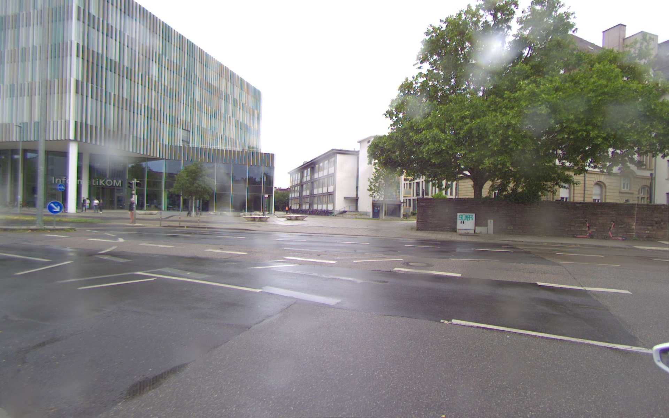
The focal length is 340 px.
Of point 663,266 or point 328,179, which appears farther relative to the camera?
point 328,179

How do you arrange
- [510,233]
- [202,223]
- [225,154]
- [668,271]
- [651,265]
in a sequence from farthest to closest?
[225,154]
[202,223]
[510,233]
[651,265]
[668,271]

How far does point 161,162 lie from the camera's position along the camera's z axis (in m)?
52.9

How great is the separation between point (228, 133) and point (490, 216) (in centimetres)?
5861

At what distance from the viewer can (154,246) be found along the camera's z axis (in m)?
9.84

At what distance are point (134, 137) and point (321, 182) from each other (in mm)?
32130

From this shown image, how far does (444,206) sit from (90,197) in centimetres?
5192

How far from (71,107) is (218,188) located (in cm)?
2158

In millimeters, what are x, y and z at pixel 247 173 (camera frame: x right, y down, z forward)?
(-14987, -6109, 57521)

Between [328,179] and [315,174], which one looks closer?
[328,179]

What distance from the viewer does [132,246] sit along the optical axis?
9843mm

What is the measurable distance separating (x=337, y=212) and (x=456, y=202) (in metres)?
33.6

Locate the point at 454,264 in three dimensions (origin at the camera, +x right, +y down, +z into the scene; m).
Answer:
(2.81, 1.23, 8.21)

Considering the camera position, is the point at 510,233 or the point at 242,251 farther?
the point at 510,233

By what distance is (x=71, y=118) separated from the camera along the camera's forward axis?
39.3m

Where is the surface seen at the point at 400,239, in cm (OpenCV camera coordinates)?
(278, 118, 1505)

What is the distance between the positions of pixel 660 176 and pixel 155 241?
165ft

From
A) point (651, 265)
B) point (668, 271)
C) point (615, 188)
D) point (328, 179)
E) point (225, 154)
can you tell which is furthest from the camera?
point (328, 179)

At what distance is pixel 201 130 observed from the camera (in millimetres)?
61748

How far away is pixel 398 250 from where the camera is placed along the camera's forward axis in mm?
10549

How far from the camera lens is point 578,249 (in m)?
12.6

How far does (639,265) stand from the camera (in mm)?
8823

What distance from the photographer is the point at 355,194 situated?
60864 millimetres
